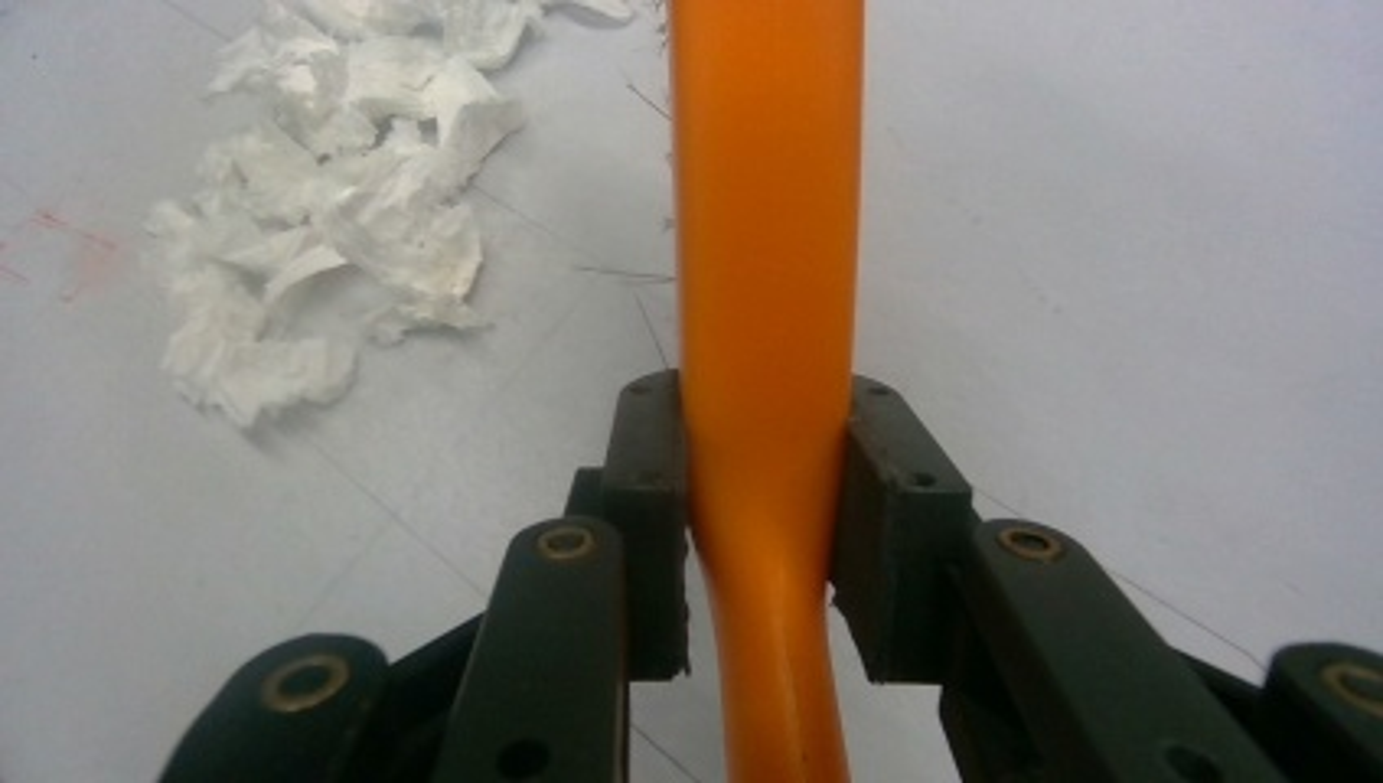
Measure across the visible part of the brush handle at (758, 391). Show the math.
True size ≈ 2.1 cm
Edge pixels: (683, 391), (849, 391)
Size in pixels = 849 − 683 = 166 px
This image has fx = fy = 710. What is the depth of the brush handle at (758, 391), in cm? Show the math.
Depth = focal length × true size / size in pixels = 710 × 2.1 / 166 = 9.0 cm
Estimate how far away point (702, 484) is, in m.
0.093
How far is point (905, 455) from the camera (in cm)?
8.2
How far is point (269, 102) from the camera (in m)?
0.253
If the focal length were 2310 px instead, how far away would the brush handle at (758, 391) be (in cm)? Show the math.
Depth = focal length × true size / size in pixels = 2310 × 2.1 / 166 = 29.2 cm
